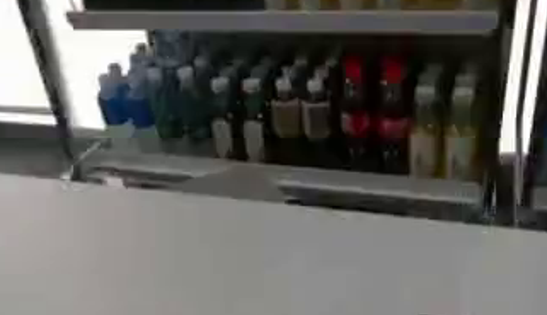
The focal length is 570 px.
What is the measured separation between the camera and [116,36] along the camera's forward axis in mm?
2008

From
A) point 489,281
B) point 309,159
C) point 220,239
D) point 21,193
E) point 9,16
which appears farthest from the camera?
point 9,16

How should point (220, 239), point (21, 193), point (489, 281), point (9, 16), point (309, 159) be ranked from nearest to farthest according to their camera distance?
point (489, 281) → point (220, 239) → point (21, 193) → point (309, 159) → point (9, 16)

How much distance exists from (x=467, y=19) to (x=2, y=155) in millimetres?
2048

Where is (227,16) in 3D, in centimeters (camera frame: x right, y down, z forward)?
(-8.7, -26.7, 111.9)

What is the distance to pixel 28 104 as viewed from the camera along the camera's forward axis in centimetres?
236.0

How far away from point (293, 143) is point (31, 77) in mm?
1481

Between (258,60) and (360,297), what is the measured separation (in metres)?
1.083

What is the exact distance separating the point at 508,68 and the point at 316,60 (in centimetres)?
46.1

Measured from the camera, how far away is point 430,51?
1.199 metres

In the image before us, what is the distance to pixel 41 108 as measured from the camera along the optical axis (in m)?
2.353

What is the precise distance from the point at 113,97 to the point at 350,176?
577 millimetres

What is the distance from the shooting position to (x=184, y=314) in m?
0.289

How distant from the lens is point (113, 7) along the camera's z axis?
48.56 inches

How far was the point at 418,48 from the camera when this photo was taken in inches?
47.34

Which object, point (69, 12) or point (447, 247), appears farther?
point (69, 12)

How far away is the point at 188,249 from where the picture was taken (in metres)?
0.339

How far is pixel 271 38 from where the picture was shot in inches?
53.44

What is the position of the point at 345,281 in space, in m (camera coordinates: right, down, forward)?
(0.039, 0.067, 0.297)

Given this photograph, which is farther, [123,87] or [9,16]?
[9,16]

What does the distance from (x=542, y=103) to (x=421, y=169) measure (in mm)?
260

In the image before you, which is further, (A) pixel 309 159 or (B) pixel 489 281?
(A) pixel 309 159

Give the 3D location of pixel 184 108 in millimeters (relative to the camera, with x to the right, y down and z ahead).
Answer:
(-193, -105, 1270)
